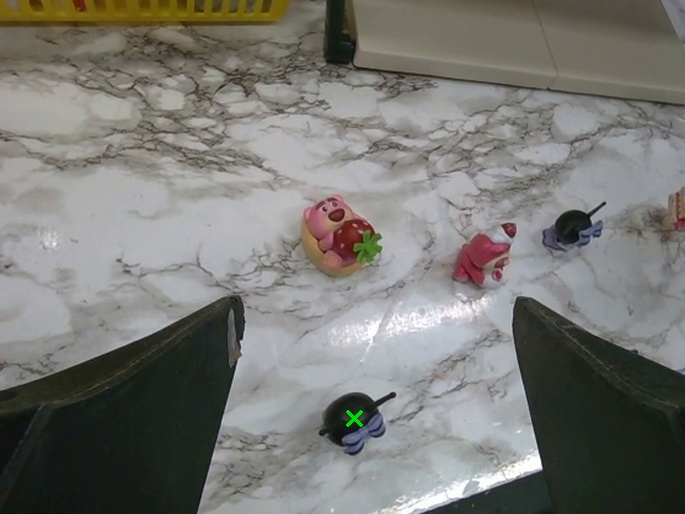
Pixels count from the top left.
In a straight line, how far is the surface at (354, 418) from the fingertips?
That's about 0.180 meters.

